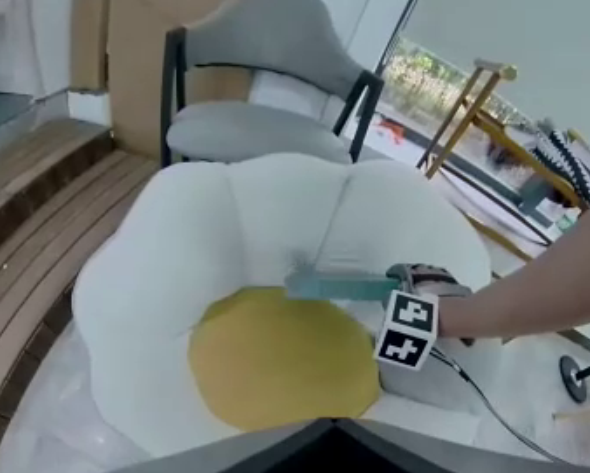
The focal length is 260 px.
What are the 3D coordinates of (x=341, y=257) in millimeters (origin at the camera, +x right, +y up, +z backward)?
(109, -48, -615)

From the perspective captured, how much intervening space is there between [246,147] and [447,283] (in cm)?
47.6

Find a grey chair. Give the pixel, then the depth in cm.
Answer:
[252, 75], 90.0 cm

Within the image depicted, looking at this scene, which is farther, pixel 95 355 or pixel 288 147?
pixel 288 147

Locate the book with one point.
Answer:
(337, 283)

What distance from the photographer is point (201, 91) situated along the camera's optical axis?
3.090ft

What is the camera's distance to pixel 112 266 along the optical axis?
44.1 cm

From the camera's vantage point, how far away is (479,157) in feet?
3.35

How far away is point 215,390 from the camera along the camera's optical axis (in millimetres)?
423

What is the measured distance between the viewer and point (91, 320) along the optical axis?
412mm

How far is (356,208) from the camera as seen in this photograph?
1.949 ft

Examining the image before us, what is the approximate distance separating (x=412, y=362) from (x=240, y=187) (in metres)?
0.45

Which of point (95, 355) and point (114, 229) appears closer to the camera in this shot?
point (95, 355)

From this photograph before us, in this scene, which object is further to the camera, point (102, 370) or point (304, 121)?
point (304, 121)

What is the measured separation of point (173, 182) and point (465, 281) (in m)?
0.67

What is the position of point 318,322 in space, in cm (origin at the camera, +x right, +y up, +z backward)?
(5.2, -19.5, -57.5)

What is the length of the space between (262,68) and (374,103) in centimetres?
40.2

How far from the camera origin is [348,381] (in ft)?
1.58

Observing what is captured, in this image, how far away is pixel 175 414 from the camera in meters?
0.38
